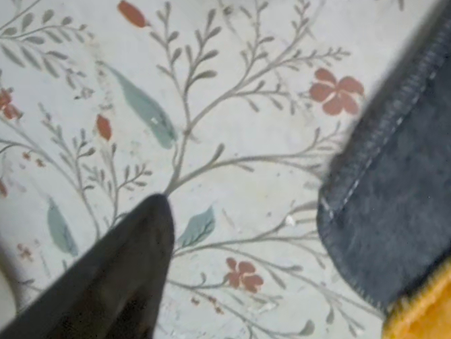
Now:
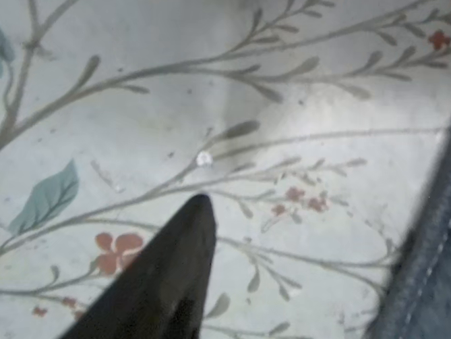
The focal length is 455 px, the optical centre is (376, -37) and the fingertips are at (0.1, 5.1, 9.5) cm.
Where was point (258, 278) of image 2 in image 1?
[333, 314]
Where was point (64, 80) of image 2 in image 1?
[205, 156]
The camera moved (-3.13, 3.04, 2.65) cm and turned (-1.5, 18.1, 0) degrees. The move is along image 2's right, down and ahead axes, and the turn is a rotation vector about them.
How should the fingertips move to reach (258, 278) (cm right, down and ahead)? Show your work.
In image 1: (333, 314)
Lens distortion: small
Without the rotation = (333, 314) rotated by (1.5, -18.1, 0) degrees = (181, 324)
Parallax in x = 181 - 258 = -77 px
Pixels from centre = 181 - 376 = -195 px
Depth = (focal length × move right - pixels from centre × move ahead) / parallax = (455 × (-3.13) - (-195) × 2.65) / (-77) = (-1424.15 - (-516.75)) / (-77) = -907.4 / (-77) = 11.8 cm
Right of the camera ≈ -3.0 cm
Down from the camera ≈ 7.7 cm
Offset = (right, down, depth) - fingertips = (-3.0, 7.7, 11.8) - (0.1, 5.1, 9.5) = (-3.1, 2.6, 2.3) cm
Would the fingertips close on that exact spot? no
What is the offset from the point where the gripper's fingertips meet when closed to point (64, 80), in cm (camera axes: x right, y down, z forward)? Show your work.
In image 1: (205, 156)
Lens distortion: small, but non-square pixels can throw off triangulation
Estimated depth ≈ 9.5 cm
Right of the camera = (x - centre x) × depth / focal length = (64 - 376) × 9.5 / 455 = -6.5 cm
Down from the camera = (y - centre y) × depth / focal length = (80 - (-37)) × 9.5 / 455 = 2.4 cm
Offset = (right, down, depth) - fingertips = (-6.5, 2.4, 9.5) - (0.1, 5.1, 9.5) = (-6.6, -2.7, 0.0) cm
Would the fingertips close on that exact spot? no
